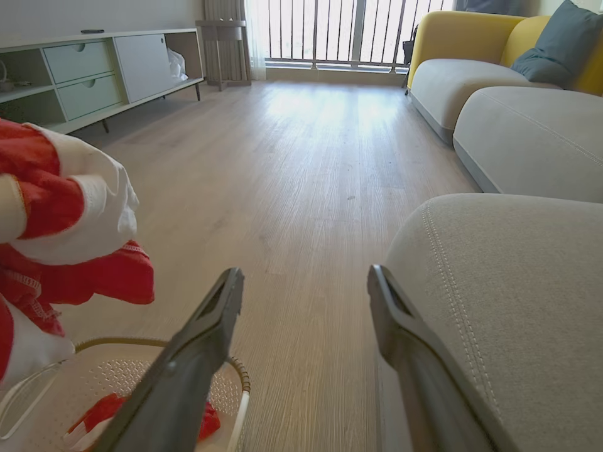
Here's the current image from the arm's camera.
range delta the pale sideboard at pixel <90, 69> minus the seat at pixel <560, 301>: 114.3 cm
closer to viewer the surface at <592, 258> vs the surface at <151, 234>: The surface at <592, 258>
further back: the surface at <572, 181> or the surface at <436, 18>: The surface at <436, 18>
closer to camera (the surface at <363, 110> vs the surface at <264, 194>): The surface at <264, 194>
